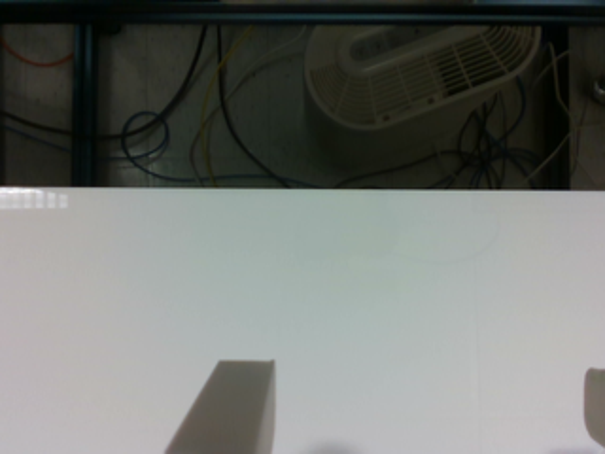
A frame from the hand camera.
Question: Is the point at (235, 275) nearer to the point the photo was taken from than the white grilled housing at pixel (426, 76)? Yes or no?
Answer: yes

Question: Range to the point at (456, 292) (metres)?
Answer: I'd say 0.450 m.

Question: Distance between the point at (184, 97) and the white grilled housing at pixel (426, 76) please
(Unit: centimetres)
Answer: 68.7 cm

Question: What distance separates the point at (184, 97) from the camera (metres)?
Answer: Roughly 1.441 m from the viewpoint.

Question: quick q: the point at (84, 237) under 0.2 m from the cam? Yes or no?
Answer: no

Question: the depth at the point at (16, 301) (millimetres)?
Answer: Estimated at 454 mm.

